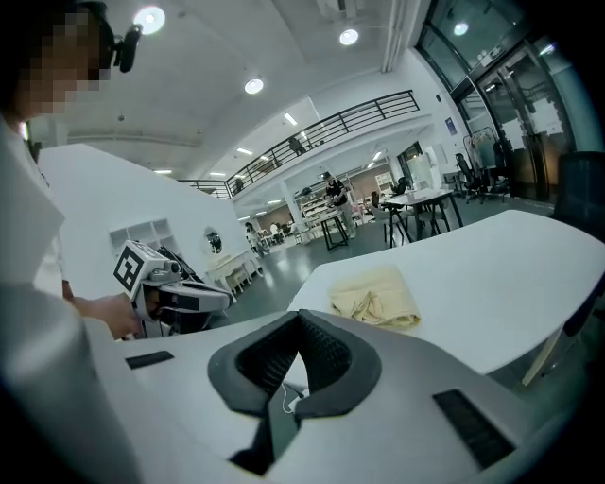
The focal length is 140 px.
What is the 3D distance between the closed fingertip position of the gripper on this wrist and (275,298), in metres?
2.275

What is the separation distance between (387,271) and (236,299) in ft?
9.468

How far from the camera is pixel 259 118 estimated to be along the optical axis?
439.4cm

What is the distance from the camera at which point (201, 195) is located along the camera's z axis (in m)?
2.884

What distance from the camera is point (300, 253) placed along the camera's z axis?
4.090 m

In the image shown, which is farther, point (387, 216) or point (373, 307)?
point (387, 216)

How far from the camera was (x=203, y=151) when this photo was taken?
533.8 centimetres

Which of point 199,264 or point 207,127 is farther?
point 207,127

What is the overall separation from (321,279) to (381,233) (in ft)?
9.561

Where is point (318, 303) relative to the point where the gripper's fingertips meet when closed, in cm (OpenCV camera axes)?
(7.2, 17.5, 36.9)

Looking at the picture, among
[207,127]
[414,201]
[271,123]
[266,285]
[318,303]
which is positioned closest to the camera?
[318,303]

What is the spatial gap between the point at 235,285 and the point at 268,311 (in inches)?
52.97

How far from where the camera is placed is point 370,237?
9.950ft

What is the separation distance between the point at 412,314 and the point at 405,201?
1712mm

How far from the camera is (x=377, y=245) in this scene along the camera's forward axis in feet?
8.192

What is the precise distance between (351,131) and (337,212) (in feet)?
9.286

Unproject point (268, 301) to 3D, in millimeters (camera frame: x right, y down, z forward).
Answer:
(-490, 987, 2146)

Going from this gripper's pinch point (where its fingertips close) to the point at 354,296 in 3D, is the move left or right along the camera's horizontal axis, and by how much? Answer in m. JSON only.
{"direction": "right", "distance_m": 0.169}

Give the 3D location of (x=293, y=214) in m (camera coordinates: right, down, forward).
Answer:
(-0.221, -0.892, 5.006)

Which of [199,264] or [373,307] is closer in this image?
[373,307]

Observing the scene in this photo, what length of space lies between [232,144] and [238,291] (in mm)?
6082

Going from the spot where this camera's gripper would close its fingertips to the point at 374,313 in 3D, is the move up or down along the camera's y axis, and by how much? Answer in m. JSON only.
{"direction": "down", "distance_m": 0.137}

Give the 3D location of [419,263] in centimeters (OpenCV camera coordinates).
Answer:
(43.0, 8.7, 42.2)

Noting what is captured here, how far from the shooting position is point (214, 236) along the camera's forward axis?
2.916 m

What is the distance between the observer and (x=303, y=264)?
3178mm

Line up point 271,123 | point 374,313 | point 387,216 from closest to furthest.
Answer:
point 374,313 → point 387,216 → point 271,123

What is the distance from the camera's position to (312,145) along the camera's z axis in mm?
4683
